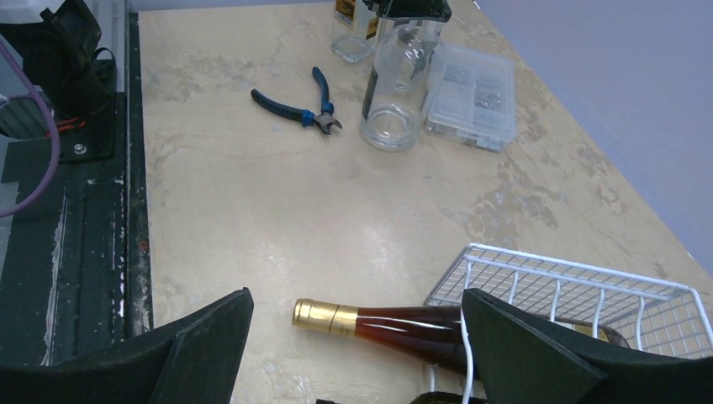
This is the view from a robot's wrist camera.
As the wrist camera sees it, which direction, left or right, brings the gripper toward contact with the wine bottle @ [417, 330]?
right
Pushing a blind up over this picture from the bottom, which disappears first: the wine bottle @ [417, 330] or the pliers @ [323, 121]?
the wine bottle
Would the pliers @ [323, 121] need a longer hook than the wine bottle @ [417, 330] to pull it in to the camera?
yes
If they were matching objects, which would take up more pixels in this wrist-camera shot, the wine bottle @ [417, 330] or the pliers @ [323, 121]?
the wine bottle
